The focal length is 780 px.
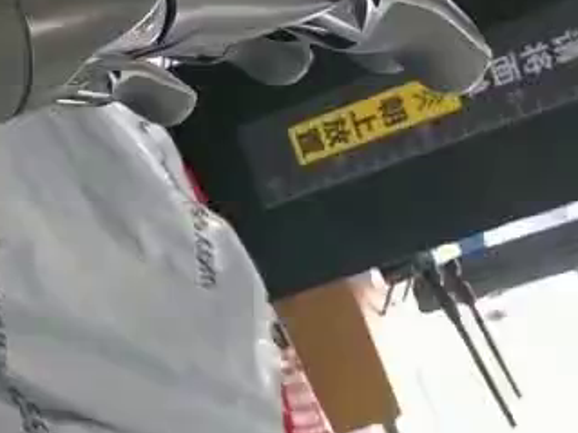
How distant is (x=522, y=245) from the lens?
2.90 metres

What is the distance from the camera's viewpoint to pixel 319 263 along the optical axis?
1.351ft

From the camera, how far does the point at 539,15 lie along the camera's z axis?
36.7 cm

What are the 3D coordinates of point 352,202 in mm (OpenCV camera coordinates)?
(33, -7, 402)

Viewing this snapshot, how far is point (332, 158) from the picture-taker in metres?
0.40

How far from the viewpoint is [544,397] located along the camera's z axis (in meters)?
2.80

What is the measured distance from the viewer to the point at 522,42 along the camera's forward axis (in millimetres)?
370

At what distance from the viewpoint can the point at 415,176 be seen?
1.286 feet

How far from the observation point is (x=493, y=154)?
0.38 meters

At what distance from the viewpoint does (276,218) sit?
1.360 feet
